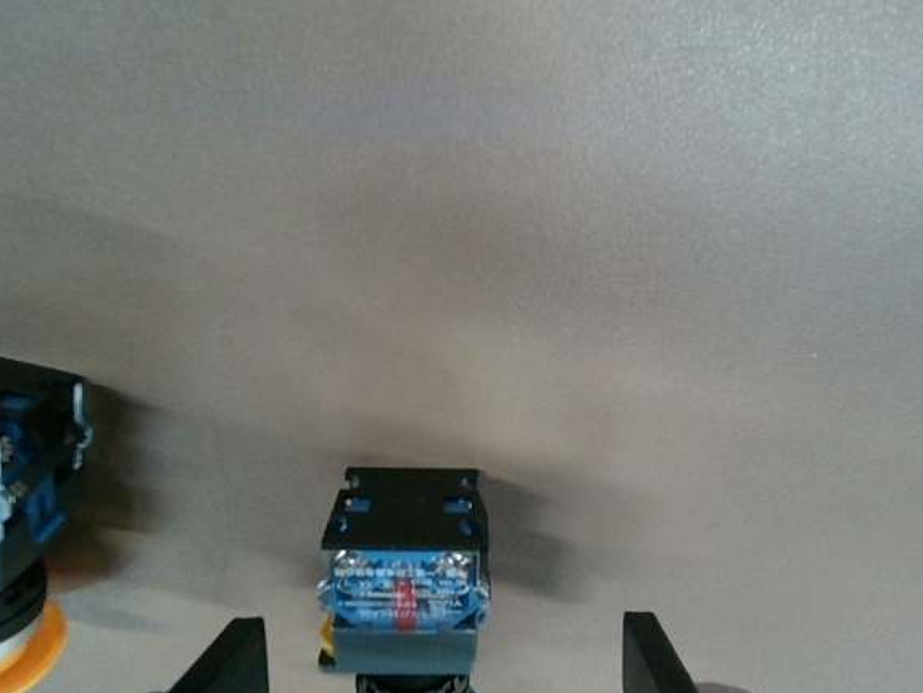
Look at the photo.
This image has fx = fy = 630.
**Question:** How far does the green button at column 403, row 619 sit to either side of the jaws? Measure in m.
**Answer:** Left 0.008 m

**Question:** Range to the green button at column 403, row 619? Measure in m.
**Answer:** 0.136 m

